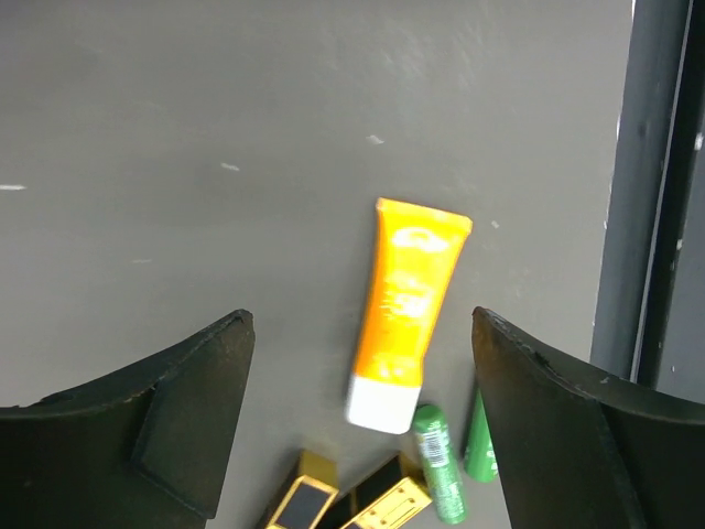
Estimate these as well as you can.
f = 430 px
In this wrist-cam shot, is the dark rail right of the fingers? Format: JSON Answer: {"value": true}
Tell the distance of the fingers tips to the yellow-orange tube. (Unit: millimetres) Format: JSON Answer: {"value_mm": 64}
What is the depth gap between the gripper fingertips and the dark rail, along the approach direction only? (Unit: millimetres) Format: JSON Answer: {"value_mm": 97}
